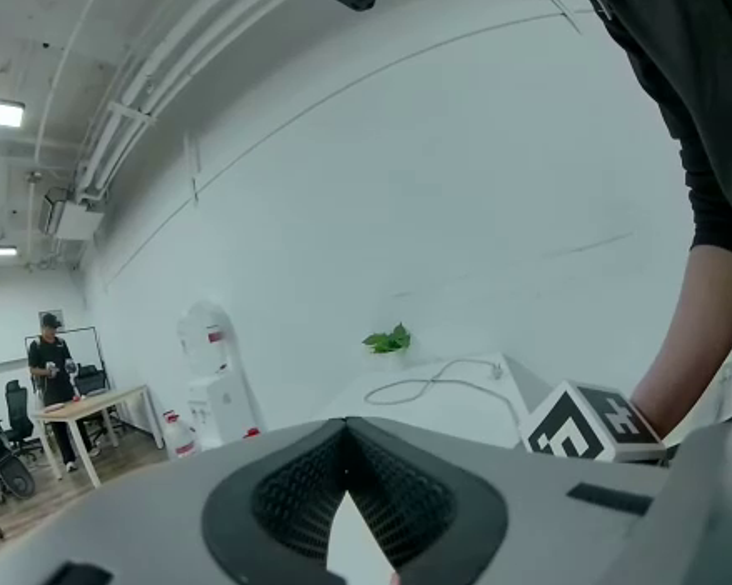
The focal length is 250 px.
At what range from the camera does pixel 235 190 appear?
142.5 cm

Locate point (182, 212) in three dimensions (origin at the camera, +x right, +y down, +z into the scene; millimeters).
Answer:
(-1440, -654, 1651)

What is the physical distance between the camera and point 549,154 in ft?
2.81

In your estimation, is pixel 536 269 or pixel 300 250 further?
pixel 300 250

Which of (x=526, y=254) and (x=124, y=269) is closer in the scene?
(x=526, y=254)

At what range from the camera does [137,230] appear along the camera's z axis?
1.99 m

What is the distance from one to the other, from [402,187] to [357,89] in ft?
2.05

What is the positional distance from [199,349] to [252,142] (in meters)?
1.35

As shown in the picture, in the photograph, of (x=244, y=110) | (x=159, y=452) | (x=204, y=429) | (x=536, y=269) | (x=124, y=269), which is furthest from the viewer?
(x=124, y=269)

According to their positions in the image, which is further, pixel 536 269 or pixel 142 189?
pixel 142 189

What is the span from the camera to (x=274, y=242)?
1330 mm

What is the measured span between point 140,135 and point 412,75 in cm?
204.2

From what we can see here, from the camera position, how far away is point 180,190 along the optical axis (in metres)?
1.66

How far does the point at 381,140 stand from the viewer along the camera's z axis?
3.585 feet

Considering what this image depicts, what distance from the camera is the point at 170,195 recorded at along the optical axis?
1.72 m

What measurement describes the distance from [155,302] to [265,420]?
1563mm

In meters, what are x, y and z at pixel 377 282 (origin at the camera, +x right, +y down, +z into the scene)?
(0.053, -0.046, 1.138)

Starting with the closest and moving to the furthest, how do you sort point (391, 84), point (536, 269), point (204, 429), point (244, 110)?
point (536, 269) < point (391, 84) < point (204, 429) < point (244, 110)

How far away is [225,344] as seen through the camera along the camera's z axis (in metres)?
1.49

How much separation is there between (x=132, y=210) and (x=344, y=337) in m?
2.81

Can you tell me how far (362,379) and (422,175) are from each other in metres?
0.92

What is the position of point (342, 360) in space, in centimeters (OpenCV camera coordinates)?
(-11.3, 34.1, 121.7)

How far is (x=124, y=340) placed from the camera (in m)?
2.27
